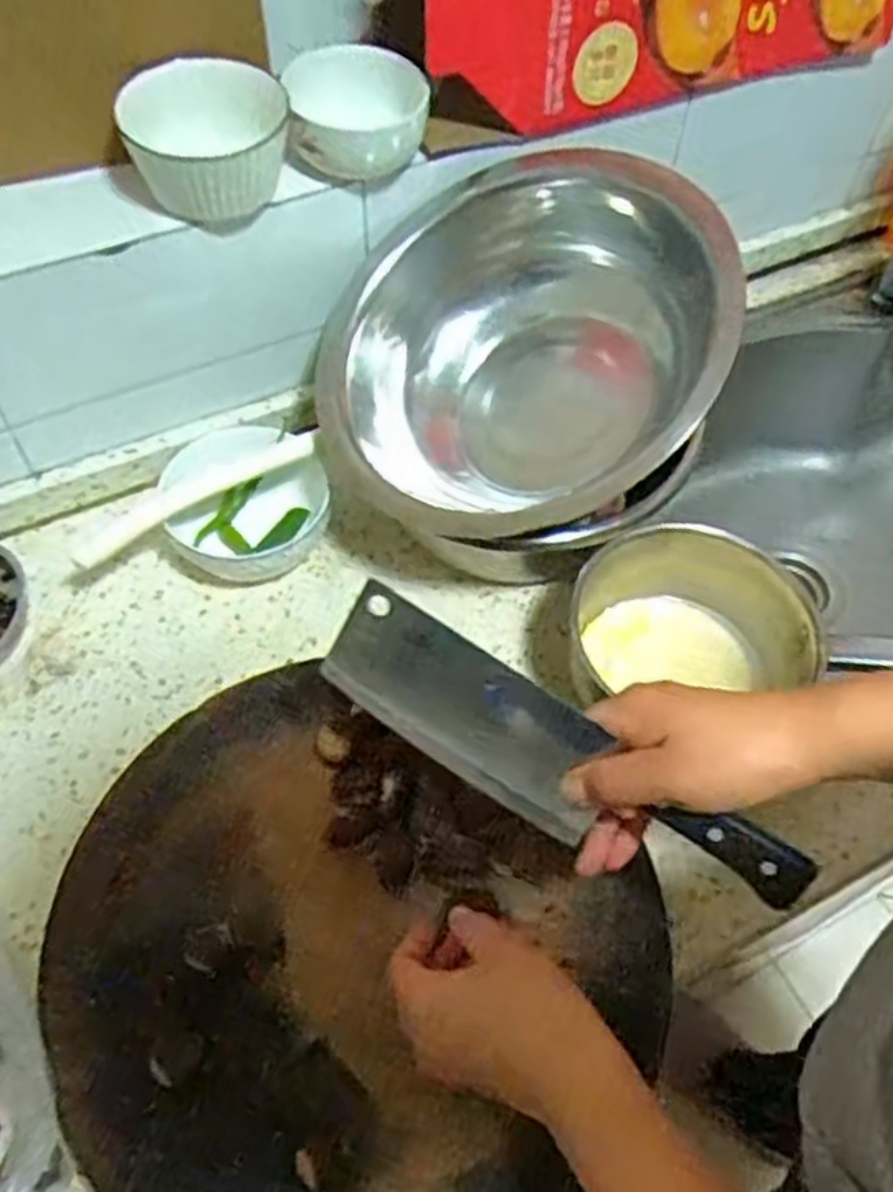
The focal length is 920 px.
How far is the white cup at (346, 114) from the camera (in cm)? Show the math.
Opposite edges: (282, 85), (428, 85)
True size ≈ 10.7 cm
Apparent size = 428 − 282 = 146 px
Depth = focal length × true size ÷ apparent size = 920 × 10.7 ÷ 146 = 67.4 cm
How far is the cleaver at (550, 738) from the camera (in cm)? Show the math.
Opposite edges: (341, 627), (784, 908)
True size ≈ 27.6 cm
Apparent size = √((784 − 341)² + (908 − 627)²) = 525 px
Depth = focal length × true size ÷ apparent size = 920 × 27.6 ÷ 525 = 48.4 cm
